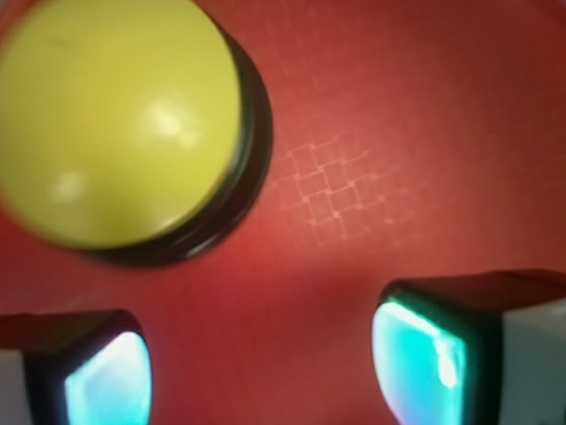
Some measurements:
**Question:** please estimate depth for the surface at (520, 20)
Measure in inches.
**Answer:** Approximately 4.6 in.

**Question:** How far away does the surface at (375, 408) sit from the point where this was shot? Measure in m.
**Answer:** Approximately 0.105 m.

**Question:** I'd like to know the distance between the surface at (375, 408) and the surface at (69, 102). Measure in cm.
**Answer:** Approximately 13.2 cm.

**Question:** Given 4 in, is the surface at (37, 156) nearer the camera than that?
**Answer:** Yes.

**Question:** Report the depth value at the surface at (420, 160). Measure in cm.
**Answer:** Approximately 11.1 cm.

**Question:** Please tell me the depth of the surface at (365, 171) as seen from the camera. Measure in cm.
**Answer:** Approximately 10.9 cm.

